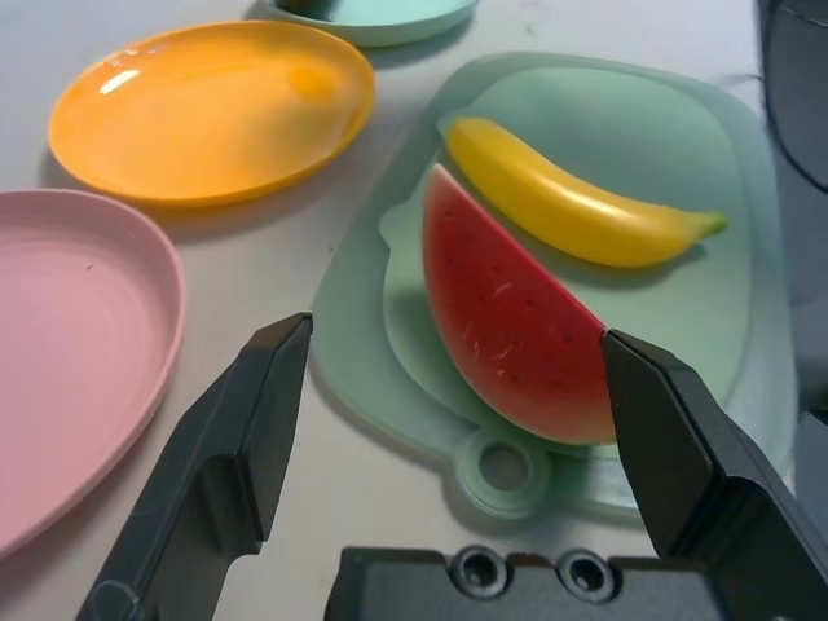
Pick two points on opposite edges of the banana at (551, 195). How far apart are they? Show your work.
Real size ≈ 13.0 cm
Edges: (451, 155), (684, 249)
Size in pixels = √((684 − 451)² + (249 − 155)²) = 251 px
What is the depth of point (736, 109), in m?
0.338
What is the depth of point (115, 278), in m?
0.249
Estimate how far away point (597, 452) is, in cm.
19.0
